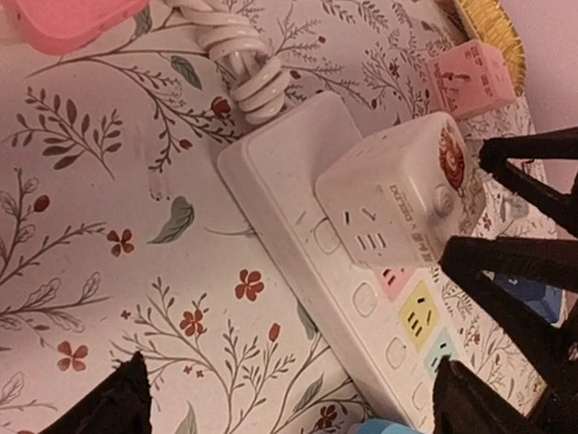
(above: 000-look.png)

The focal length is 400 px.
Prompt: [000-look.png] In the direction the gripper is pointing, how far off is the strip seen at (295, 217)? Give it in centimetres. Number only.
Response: 10

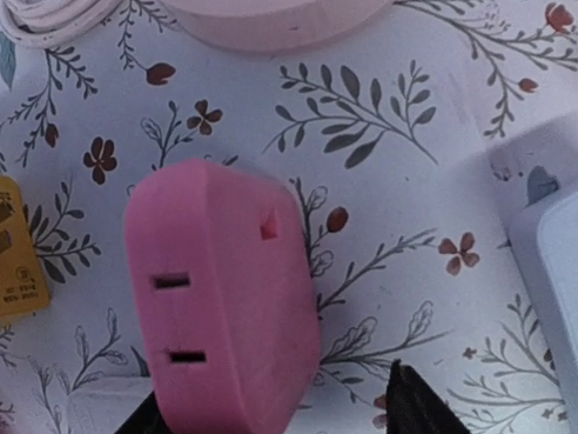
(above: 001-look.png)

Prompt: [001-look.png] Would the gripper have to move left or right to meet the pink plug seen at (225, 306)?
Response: left

